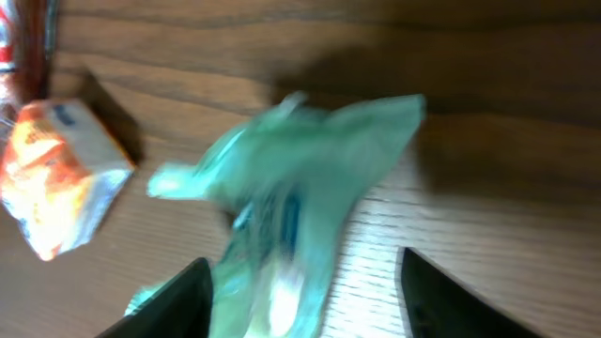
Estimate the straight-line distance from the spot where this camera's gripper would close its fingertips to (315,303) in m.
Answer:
0.050

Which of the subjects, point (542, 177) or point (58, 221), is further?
point (58, 221)

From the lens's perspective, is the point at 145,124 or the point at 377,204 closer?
the point at 377,204

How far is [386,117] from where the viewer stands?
10.7cm

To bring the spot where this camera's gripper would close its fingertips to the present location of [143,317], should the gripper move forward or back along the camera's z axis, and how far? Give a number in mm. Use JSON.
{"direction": "back", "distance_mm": 33}

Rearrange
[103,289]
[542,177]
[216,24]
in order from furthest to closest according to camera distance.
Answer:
[103,289] > [216,24] > [542,177]

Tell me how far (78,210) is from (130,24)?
3.52 inches

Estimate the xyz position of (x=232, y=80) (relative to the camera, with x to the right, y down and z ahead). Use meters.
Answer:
(-0.027, -0.037, 0.127)

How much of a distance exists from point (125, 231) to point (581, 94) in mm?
212

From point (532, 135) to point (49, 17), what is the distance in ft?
0.712

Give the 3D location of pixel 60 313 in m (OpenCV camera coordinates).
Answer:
(-0.176, 0.108, 0.224)

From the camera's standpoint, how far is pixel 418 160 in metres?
0.110

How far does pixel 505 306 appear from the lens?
0.371ft

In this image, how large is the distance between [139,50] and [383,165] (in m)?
0.120

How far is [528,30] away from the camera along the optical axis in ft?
0.295

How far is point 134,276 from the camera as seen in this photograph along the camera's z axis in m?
0.184

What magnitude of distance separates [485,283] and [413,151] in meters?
0.057

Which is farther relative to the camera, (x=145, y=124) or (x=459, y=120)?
(x=145, y=124)

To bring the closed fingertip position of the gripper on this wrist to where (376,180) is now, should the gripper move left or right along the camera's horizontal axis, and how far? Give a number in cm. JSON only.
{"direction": "right", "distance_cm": 3.0}

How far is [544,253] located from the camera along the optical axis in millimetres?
104

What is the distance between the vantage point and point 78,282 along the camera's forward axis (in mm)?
206

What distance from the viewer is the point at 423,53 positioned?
101 mm

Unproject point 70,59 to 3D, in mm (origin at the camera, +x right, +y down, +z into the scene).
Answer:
(-117, -56, 155)

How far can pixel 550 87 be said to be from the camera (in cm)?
9.2

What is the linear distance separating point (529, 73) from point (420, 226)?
6.2 cm

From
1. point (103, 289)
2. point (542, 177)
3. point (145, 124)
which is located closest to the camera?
point (542, 177)

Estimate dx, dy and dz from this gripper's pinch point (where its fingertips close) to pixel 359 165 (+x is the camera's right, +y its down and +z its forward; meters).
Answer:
(0.024, -0.036, 0.022)
